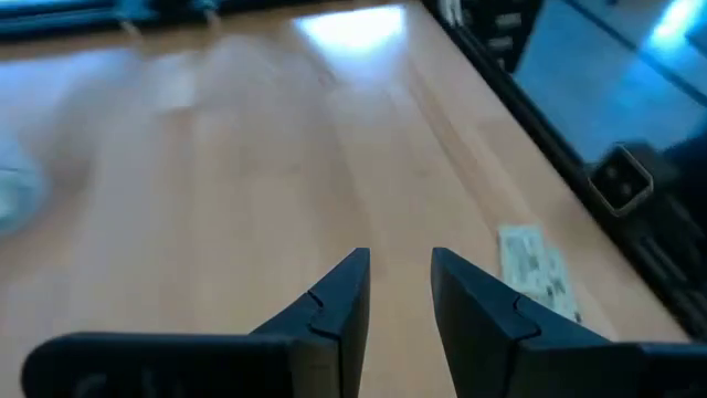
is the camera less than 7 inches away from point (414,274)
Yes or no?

no

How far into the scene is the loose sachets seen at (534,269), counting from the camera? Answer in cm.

~27.5 centimeters

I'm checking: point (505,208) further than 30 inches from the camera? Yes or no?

no

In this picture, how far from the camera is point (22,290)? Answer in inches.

~10.6 inches

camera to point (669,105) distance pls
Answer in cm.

~170.9 centimeters

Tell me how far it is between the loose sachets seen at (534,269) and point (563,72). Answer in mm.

~2000 millimeters

